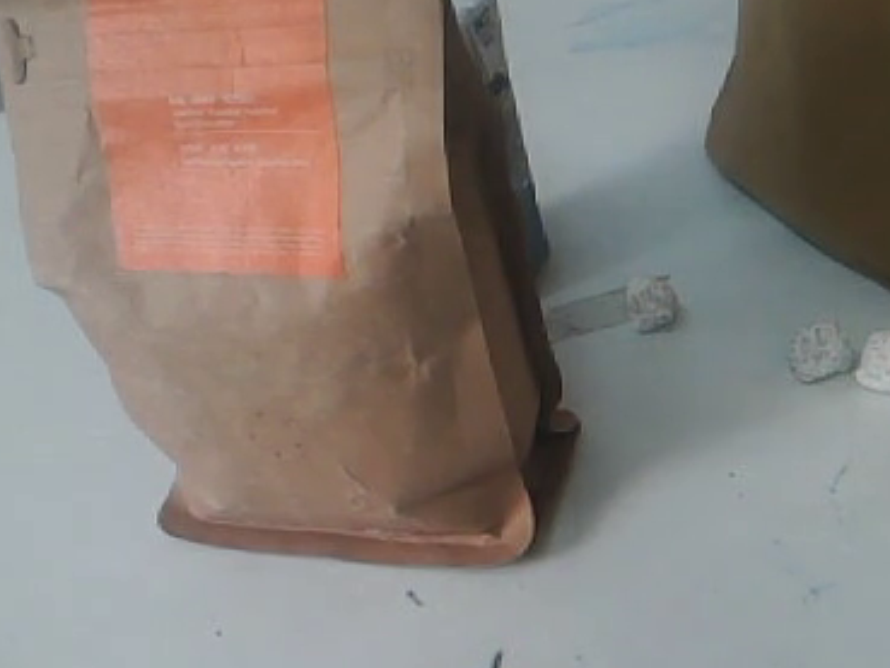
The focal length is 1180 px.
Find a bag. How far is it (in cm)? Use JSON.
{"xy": [273, 223], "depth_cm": 27.2}
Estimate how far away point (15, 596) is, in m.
0.357
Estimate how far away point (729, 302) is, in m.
0.403
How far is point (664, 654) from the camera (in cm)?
29.4
